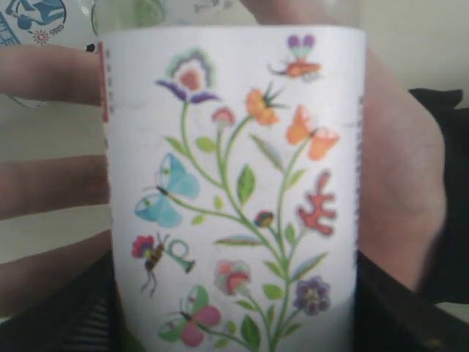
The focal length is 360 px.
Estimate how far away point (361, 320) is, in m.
0.087
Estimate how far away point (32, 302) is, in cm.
10.7
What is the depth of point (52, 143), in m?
0.231
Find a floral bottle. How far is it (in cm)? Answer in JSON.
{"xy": [234, 183], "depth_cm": 6.9}
